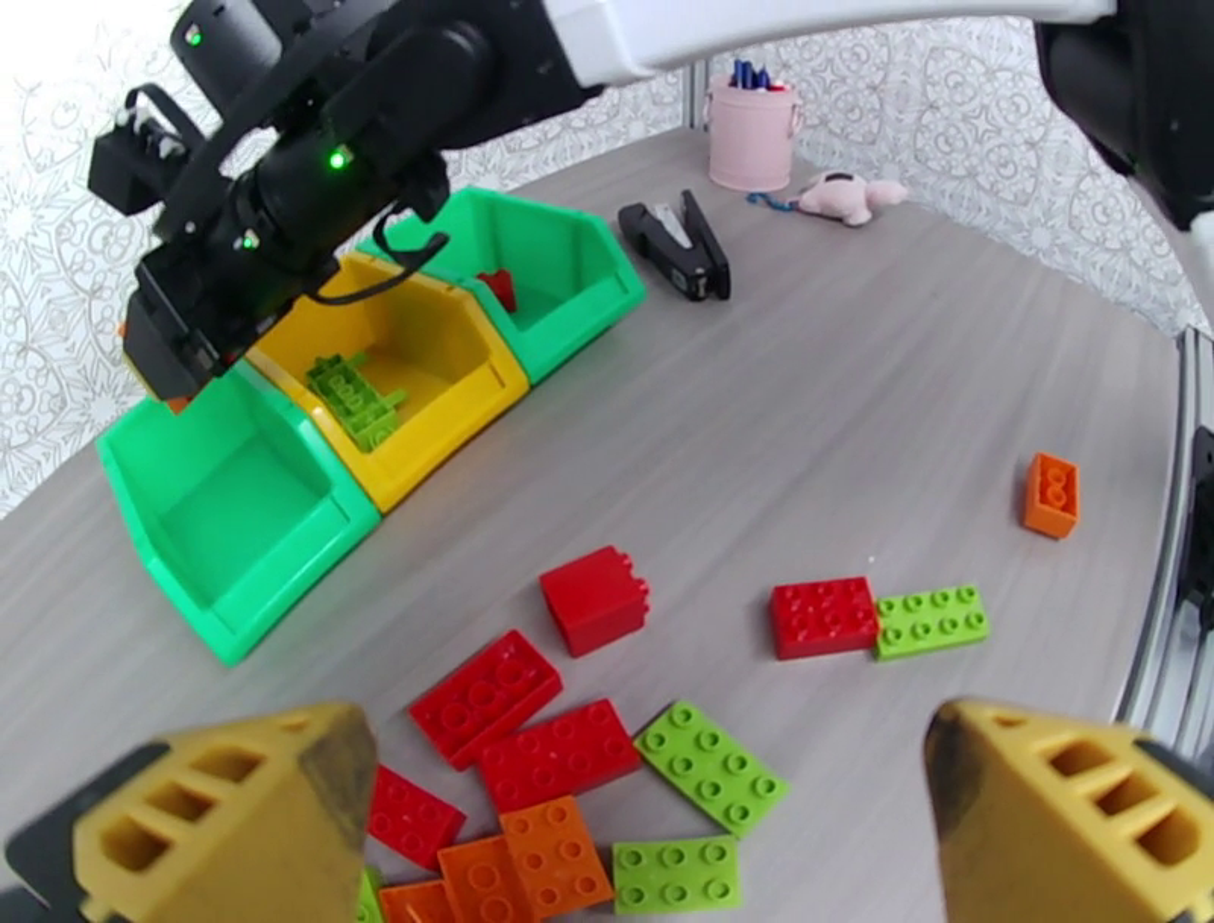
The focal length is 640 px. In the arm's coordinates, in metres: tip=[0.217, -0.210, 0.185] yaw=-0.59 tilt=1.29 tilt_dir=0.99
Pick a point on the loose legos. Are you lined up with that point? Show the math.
Loose legos: pixel (562, 752)
Spot straight below the gripper: (649, 869)
Error right in the image ≈ -0.036 m
Error up in the image ≈ 0.052 m
Image right, in the arm's axes = (cos(yaw), sin(yaw)) = (cos(-0.59), sin(-0.59)) = (0.831, -0.556)
Image up, in the arm's axes = (-sin(yaw), cos(yaw)) = (0.556, 0.831)
Move = error right × image right + error up × image up = -0.036 × (0.831, -0.556) + 0.052 × (0.556, 0.831) = (-0.001, 0.063) m
New position = tip + move = (0.217, -0.210) + (-0.001, 0.063) = (0.216, -0.147) m
Length of the move = √((-0.001)² + 0.063²) = 0.063 m
Lined up (within 0.02 m)? 0.063 ≥ 0.02, so no
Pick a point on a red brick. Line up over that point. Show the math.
Red brick: pixel (824, 617)
Spot straight below the gripper: (649, 869)
Error right in the image ≈ 0.082 m
Error up in the image ≈ 0.111 m
Image right, in the arm's axes = (cos(yaw), sin(yaw)) = (cos(-0.59), sin(-0.59)) = (0.831, -0.556)
Image up, in the arm's axes = (-sin(yaw), cos(yaw)) = (0.556, 0.831)
Move = error right × image right + error up × image up = 0.082 × (0.831, -0.556) + 0.111 × (0.556, 0.831) = (0.130, 0.047) m
New position = tip + move = (0.217, -0.210) + (0.130, 0.047) = (0.347, -0.163) m
Length of the move = √(0.130² + 0.047²) = 0.138 m
Lined up already (within 0.02 m)? 0.138 ≥ 0.02, so no
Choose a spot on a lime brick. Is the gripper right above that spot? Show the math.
Lime brick: pixel (927, 621)
Spot straight below the gripper: (649, 869)
Error right in the image ≈ 0.138 m
Error up in the image ≈ 0.107 m
Image right, in the arm's axes = (cos(yaw), sin(yaw)) = (cos(-0.59), sin(-0.59)) = (0.831, -0.556)
Image up, in the arm's axes = (-sin(yaw), cos(yaw)) = (0.556, 0.831)
Move = error right × image right + error up × image up = 0.138 × (0.831, -0.556) + 0.107 × (0.556, 0.831) = (0.174, 0.012) m
New position = tip + move = (0.217, -0.210) + (0.174, 0.012) = (0.391, -0.198) m
Length of the move = √(0.174² + 0.012²) = 0.174 m
Lined up (within 0.02 m)? 0.174 ≥ 0.02, so no
